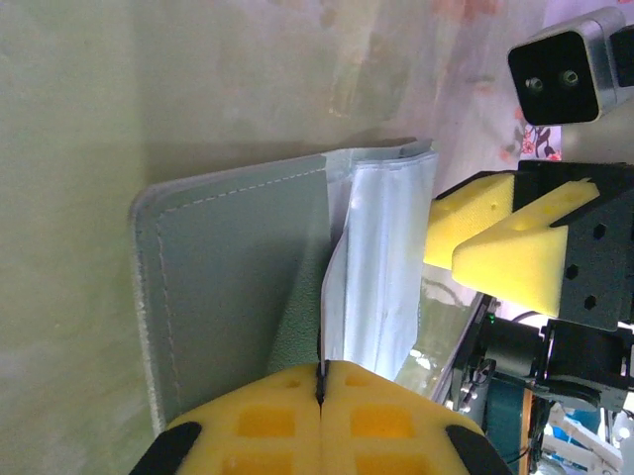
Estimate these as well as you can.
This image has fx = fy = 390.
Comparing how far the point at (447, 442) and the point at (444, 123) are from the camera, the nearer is the point at (447, 442).
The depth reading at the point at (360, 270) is 13cm.
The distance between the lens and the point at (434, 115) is 19cm.
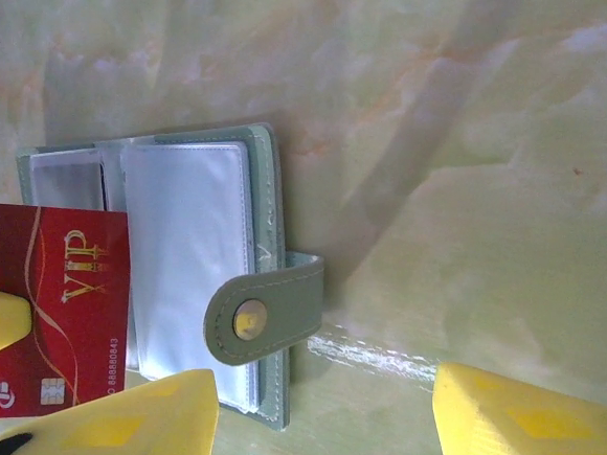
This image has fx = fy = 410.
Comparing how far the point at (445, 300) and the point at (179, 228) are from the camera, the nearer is the point at (445, 300).
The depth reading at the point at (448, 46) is 10cm.
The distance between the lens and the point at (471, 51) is 10cm.
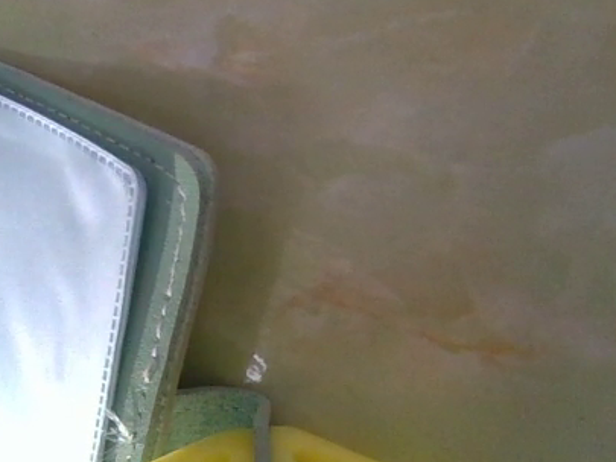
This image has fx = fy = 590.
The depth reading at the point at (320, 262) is 9cm.
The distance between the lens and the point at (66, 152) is 9cm.
